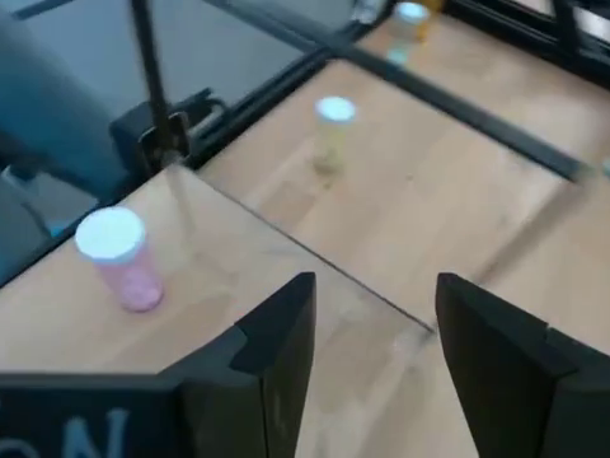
The estimated distance from the surface at 285,397 to the surface at 126,283 is fourteen centimetres.
Seen from the camera, the surface at 388,289 lies at a depth of thirty centimetres.
The distance between the lens and the pink bottle @ 120,260 is eighteen centimetres.
Between the surface at 285,397 and the surface at 43,285, the one more in the foreground is the surface at 285,397.
The camera depth at the surface at 469,171 is thirty-seven centimetres.
The surface at 126,283 has a depth from the camera of twenty centimetres.
